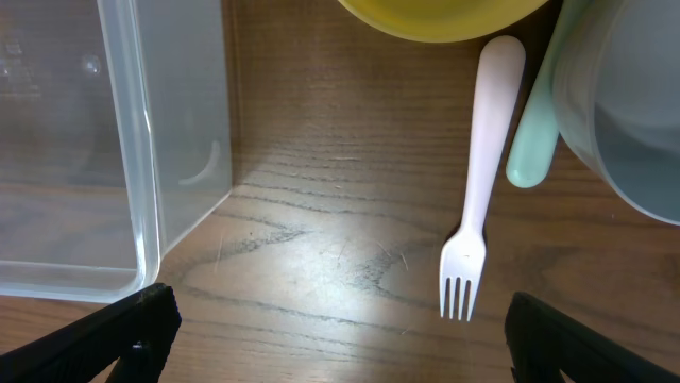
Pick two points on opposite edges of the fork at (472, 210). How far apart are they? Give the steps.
Real span ≈ 16.8 cm
Edge pixels: (451, 318), (507, 36)
Apparent span = √((507 − 451)² + (318 − 36)²) = 288 px
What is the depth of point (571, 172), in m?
0.187
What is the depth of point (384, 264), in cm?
21.9
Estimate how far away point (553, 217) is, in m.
0.195
